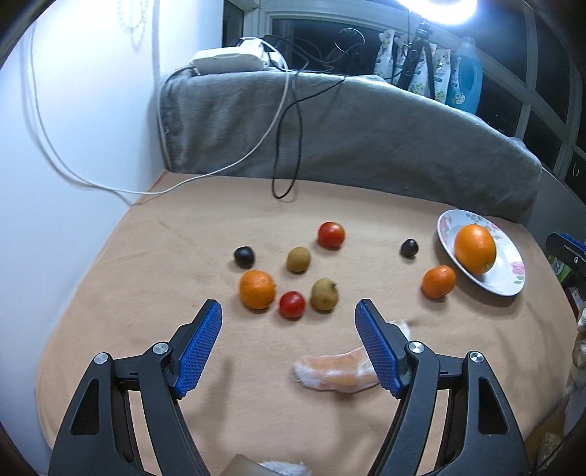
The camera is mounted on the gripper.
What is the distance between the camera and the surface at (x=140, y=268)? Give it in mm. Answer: about 225 mm
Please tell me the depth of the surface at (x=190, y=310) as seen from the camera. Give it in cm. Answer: about 19.5 cm
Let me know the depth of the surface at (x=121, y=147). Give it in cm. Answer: about 25.0 cm
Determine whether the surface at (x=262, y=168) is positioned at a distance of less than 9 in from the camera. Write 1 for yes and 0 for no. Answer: 0
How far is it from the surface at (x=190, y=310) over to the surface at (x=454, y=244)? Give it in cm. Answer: about 33.2 cm
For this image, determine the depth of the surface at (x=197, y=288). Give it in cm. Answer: about 21.5 cm
